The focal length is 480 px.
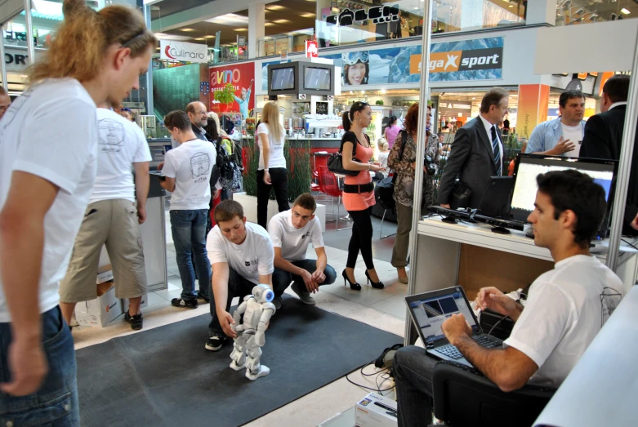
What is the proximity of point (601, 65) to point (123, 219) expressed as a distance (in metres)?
2.90

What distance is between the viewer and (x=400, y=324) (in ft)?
12.1

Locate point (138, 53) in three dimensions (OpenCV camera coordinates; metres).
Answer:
(-0.42, -0.37, 1.10)

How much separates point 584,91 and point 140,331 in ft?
28.1

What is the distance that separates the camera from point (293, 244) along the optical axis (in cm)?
386

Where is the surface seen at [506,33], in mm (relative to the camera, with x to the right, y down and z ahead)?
(3852, -3701, 9852)

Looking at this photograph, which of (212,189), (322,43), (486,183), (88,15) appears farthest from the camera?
(322,43)

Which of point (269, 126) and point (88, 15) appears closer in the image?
point (88, 15)

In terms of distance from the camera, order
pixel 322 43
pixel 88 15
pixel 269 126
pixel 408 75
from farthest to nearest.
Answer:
pixel 322 43 → pixel 408 75 → pixel 269 126 → pixel 88 15

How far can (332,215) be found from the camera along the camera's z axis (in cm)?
777

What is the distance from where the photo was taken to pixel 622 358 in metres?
0.94

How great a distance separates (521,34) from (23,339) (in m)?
10.6

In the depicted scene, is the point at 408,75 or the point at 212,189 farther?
the point at 408,75

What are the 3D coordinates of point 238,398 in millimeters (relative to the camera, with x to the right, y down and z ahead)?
(-440, 1015, 2631)

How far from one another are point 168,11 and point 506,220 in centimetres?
1969

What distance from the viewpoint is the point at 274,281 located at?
3.72 meters

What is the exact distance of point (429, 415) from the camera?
6.13 feet

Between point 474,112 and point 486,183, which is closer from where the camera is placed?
point 486,183

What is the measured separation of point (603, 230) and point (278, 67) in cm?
772

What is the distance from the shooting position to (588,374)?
2.91 feet

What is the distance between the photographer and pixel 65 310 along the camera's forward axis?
3.14 meters

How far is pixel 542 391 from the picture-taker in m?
1.35

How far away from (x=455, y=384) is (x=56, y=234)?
1.19 meters
